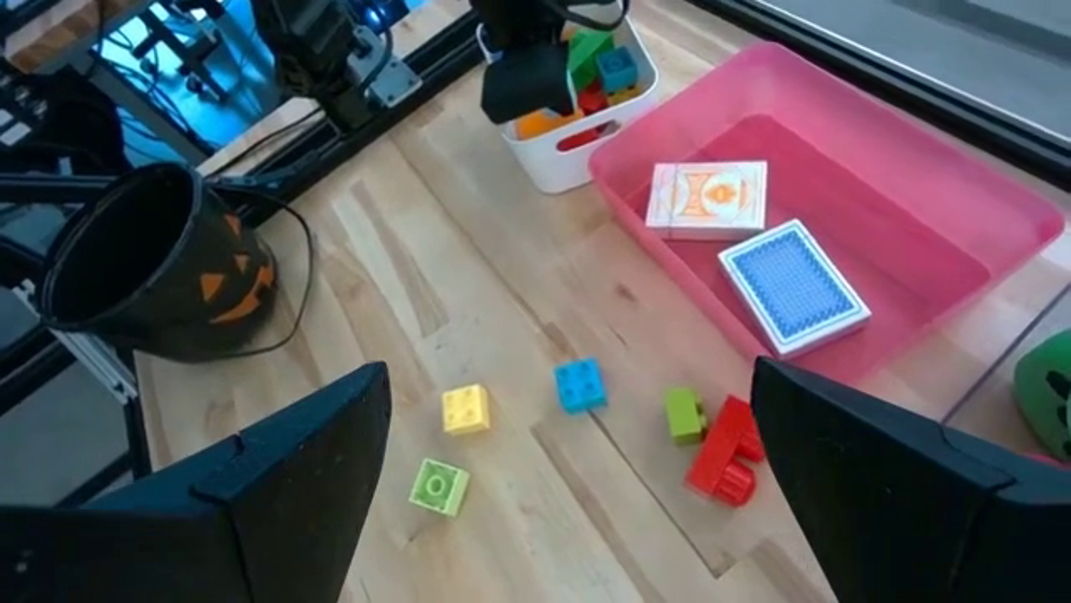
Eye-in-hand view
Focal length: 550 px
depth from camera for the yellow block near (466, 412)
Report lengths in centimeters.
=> around 41.9 cm
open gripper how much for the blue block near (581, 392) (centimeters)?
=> around 3.3 cm
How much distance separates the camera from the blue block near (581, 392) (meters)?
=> around 0.400 m
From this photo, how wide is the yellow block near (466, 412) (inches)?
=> around 1.4 in
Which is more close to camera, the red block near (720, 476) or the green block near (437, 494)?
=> the red block
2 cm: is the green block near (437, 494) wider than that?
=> yes
